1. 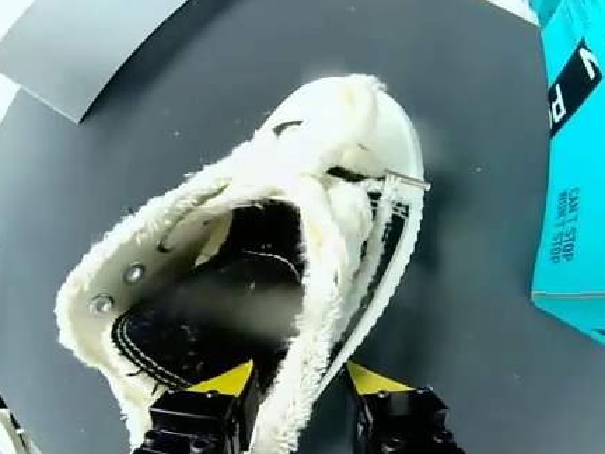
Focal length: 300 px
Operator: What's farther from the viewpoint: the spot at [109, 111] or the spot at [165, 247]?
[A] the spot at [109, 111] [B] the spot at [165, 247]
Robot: A
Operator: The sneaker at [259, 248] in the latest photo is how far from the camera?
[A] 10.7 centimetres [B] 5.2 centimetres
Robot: A
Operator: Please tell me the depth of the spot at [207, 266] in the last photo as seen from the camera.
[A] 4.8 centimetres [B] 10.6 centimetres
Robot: B
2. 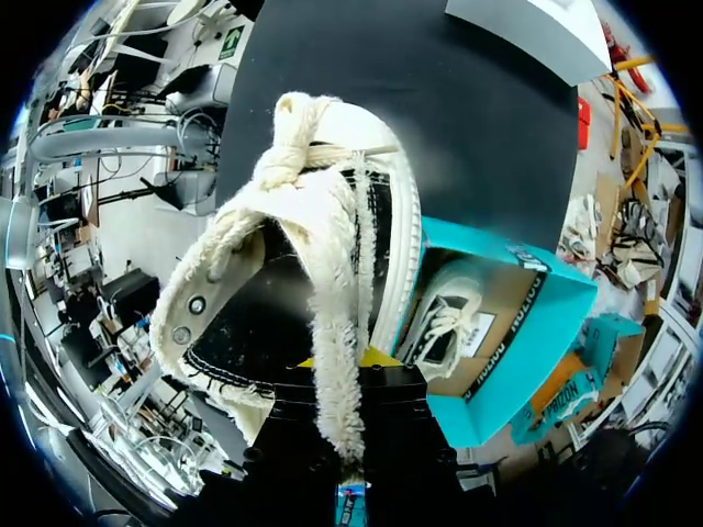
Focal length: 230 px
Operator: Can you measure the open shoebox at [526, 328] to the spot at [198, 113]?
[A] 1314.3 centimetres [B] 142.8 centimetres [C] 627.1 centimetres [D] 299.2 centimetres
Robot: B
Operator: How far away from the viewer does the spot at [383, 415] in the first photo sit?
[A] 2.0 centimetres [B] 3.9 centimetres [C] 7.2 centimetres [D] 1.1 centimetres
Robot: C
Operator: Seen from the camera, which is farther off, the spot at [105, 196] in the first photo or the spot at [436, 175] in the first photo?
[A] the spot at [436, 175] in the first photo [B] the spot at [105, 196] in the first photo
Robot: B
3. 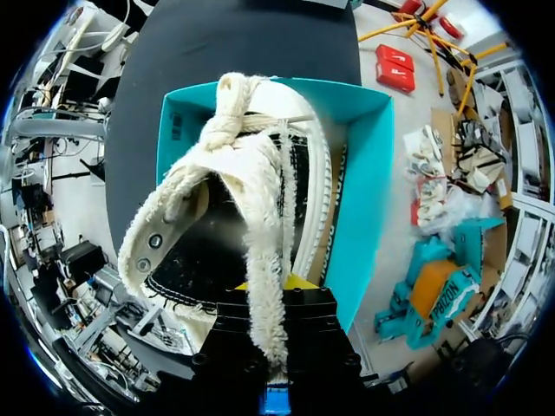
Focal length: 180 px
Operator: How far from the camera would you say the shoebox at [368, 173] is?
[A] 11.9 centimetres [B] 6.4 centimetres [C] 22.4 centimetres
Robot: C
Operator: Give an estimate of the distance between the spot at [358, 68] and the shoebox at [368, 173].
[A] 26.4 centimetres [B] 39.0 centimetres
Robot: A
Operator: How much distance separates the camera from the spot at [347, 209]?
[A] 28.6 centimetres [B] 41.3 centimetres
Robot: A
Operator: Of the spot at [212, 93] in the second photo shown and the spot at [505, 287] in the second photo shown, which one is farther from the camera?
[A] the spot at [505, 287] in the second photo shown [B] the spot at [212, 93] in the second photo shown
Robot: B
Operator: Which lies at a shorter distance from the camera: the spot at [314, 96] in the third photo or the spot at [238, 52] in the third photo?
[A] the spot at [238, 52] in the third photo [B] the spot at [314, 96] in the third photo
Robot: B
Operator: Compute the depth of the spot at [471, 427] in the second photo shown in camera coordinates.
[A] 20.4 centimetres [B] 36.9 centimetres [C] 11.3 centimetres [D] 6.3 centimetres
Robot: B
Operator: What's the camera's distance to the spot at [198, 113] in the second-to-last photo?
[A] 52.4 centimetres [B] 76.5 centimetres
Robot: B
